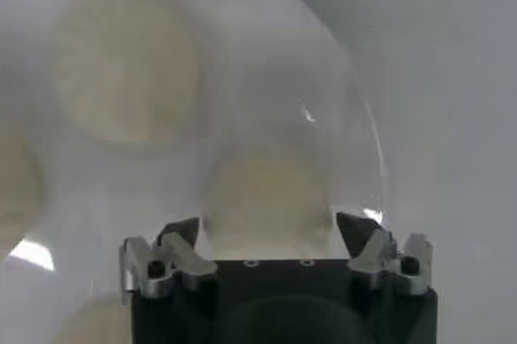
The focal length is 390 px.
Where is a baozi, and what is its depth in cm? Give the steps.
Position in the image: (126, 68)
Endpoints: (54, 65), (199, 65)
Apparent span = 199 − 54 = 145 px
Actual span ≈ 8.0 cm
Distance = focal length × actual span ÷ apparent span = 390 × 8.0 ÷ 145 = 21.5 cm
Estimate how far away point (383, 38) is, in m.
0.269
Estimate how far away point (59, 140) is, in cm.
21.5
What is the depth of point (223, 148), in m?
0.245
